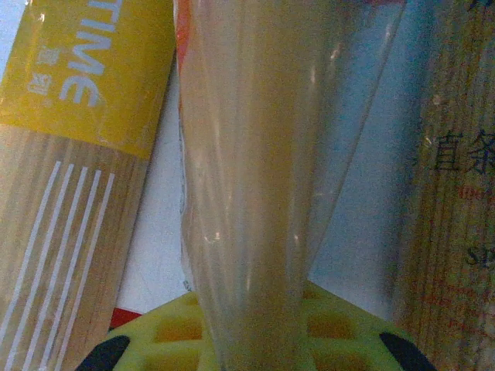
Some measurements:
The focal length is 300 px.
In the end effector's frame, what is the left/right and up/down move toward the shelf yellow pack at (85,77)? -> left 7.2 centimeters; up 5.8 centimeters
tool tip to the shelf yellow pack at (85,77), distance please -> approx 11.6 centimeters
